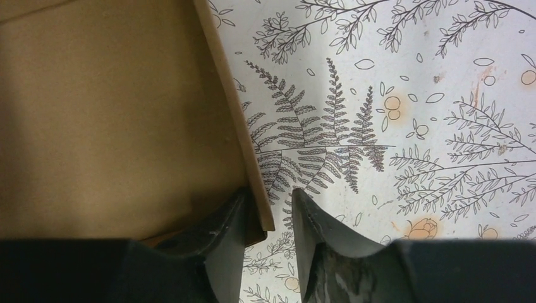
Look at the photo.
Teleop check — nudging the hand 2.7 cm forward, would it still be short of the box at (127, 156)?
No
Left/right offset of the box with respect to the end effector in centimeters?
For the box: 7.7 cm left.
